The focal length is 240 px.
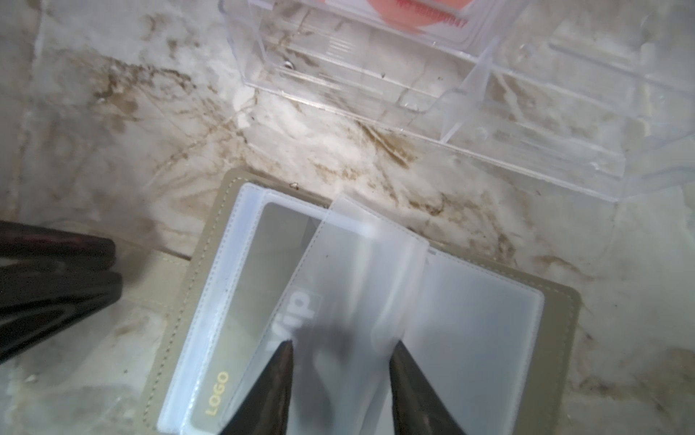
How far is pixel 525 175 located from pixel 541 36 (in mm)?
71

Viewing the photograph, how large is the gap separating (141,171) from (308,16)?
10.3cm

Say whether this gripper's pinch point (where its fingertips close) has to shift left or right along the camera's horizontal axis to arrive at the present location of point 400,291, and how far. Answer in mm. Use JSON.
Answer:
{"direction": "right", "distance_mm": 25}

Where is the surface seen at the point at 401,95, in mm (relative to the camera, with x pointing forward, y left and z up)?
(120, -29, 55)

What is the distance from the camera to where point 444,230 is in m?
0.116

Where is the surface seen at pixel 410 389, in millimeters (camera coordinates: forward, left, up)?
(71, -20, -47)

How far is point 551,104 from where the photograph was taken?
126mm

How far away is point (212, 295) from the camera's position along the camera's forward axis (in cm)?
10.3

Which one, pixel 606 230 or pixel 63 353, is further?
pixel 606 230

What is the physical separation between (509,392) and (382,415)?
59mm

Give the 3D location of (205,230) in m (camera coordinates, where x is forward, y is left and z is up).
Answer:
(0.107, 0.060, -0.006)

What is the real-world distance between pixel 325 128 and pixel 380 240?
0.055m

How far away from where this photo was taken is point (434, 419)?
0.198 feet

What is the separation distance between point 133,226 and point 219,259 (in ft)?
0.129

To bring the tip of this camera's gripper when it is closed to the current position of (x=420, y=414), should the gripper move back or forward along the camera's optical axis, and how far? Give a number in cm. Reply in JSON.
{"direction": "back", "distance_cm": 3.3}

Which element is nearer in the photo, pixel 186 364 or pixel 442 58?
pixel 186 364

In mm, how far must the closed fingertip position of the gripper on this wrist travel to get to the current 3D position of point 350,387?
18

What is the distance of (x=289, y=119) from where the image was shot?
0.114 meters

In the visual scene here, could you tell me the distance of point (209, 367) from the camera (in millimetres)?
100

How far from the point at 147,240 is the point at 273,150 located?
0.065m

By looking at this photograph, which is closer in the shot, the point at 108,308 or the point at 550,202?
the point at 108,308

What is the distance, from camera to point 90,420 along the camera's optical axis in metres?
0.097

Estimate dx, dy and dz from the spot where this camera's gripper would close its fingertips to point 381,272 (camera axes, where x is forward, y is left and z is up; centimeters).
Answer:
(1.4, -1.7, 2.7)

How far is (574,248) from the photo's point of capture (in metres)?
0.121

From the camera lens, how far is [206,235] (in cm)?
10.7
